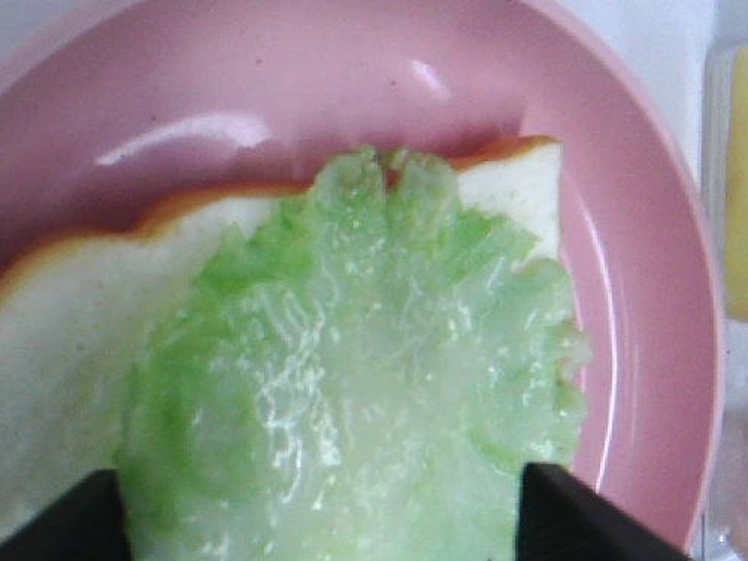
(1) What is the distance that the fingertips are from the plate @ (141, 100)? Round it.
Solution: ~8 centimetres
